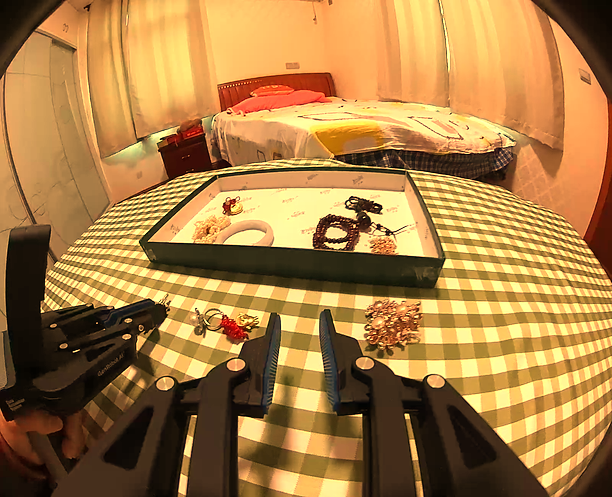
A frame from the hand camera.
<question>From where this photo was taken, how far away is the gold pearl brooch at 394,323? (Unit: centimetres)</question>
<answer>15 cm.</answer>
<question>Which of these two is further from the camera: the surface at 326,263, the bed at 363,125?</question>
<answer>The bed at 363,125.</answer>
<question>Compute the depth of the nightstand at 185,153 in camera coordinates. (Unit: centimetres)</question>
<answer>179 cm.</answer>
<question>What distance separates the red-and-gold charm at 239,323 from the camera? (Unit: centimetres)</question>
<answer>17 cm.</answer>
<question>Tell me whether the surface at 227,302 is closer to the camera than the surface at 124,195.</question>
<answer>Yep.</answer>
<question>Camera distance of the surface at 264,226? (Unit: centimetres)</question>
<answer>27 cm.</answer>
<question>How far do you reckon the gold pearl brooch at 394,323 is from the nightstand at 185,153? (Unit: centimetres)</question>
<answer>223 cm.</answer>
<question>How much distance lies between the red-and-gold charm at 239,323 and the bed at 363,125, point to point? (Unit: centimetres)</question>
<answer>59 cm.</answer>
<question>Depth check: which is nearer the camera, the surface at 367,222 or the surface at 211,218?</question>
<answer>The surface at 367,222.</answer>
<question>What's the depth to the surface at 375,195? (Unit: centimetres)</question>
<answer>32 cm.</answer>
